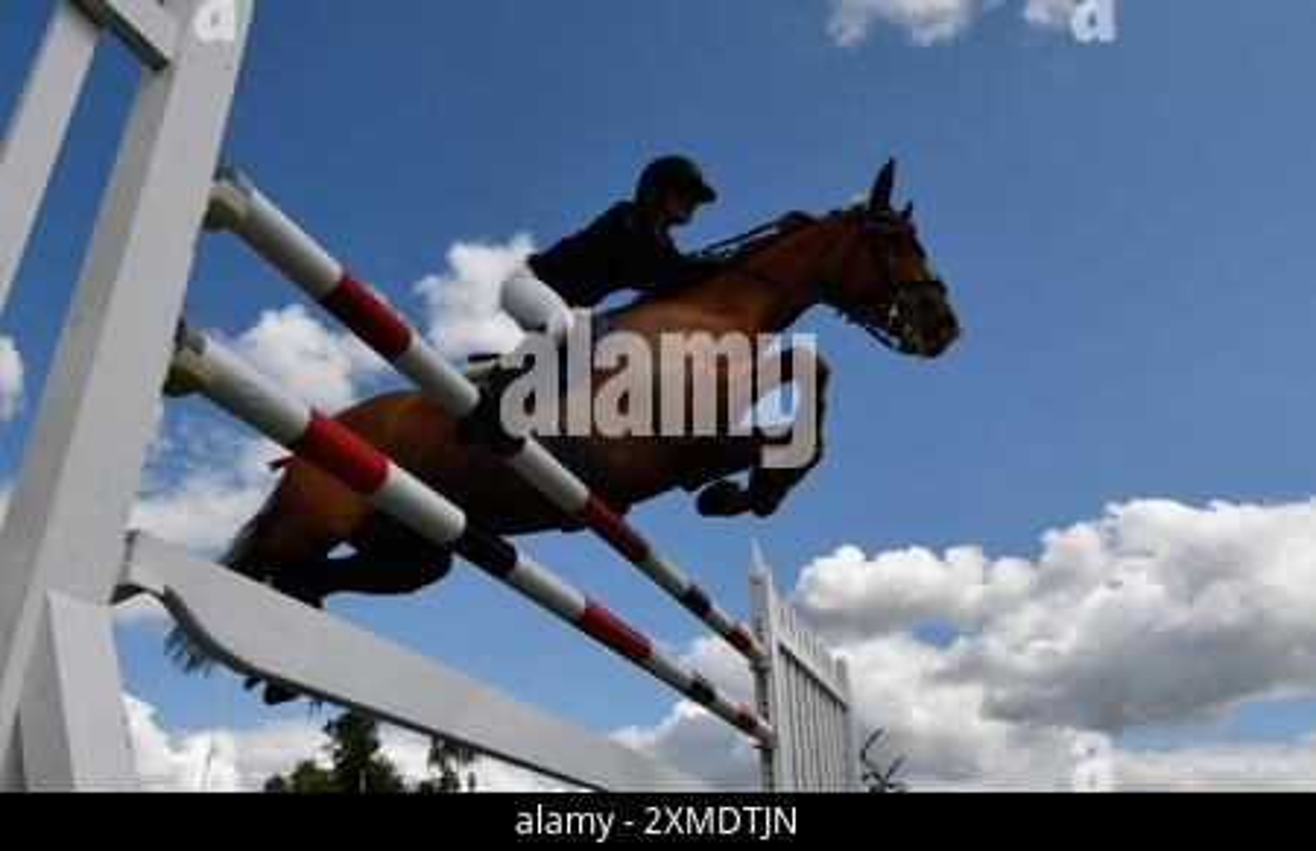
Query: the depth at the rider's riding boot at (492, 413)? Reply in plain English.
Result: The rider's riding boot at (492, 413) lies at roughly 427.9cm from the camera.
